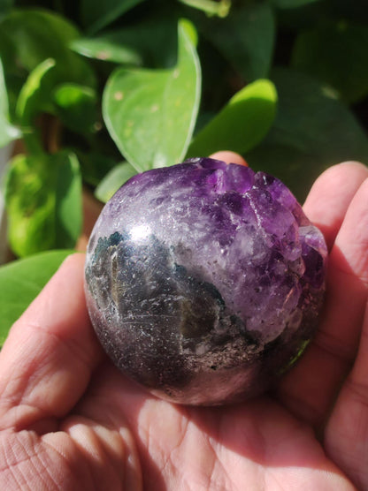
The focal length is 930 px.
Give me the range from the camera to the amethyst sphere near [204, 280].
approximately 23.9 cm

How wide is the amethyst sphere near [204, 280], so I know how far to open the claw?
approximately 6.3 cm

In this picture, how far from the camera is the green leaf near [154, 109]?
approximately 30.4 cm

